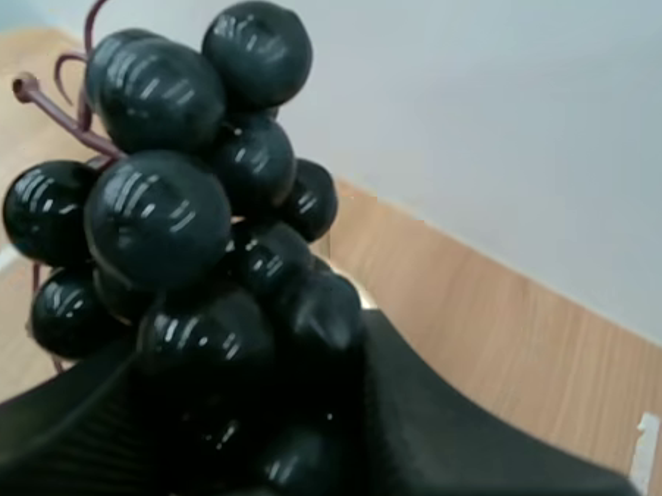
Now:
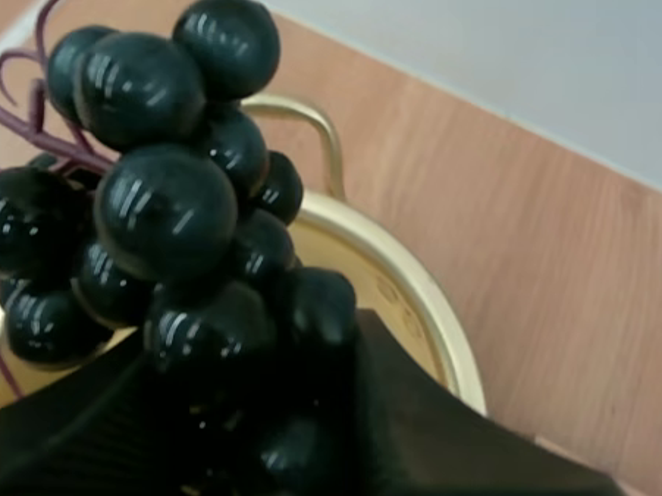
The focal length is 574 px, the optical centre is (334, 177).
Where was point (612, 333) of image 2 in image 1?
[500, 373]
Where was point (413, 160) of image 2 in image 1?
[375, 253]
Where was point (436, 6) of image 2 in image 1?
[390, 155]
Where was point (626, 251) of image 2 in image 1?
[514, 321]
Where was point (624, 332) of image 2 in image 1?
[508, 372]
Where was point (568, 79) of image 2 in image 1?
[468, 203]
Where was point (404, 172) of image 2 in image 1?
[368, 260]
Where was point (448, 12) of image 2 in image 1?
[397, 159]
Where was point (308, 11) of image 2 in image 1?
[312, 152]
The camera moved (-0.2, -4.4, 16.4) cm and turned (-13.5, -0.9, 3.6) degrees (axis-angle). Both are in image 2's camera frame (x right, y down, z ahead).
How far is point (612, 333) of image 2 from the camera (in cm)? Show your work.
In image 1: (500, 373)
Lens distortion: small
With the camera's turn undone = (500, 373) rotated by (13.5, 0.9, -3.6) degrees = (509, 221)
Parallax in y = 221 - 333 = -112 px
Pixels from centre = 221 - 177 = 44 px
Depth = (focal length × move down - pixels from centre × move ahead) / parallax = (574 × (-4.4) - 44 × 16.4) / (-112) = (-2525.6 - 721.6) / (-112) = -3247.2 / (-112) = 29.0 cm
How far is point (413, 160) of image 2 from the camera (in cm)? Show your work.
In image 1: (375, 253)
Lens distortion: small
With the camera's turn undone = (375, 253) rotated by (13.5, 0.9, -3.6) degrees = (384, 114)
Parallax in y = 114 - 160 = -46 px
Pixels from centre = 114 - 177 = -63 px
Depth = (focal length × move down - pixels from centre × move ahead) / parallax = (574 × (-4.4) - (-63) × 16.4) / (-46) = (-2525.6 - (-1033.2)) / (-46) = -1492.4 / (-46) = 32.4 cm
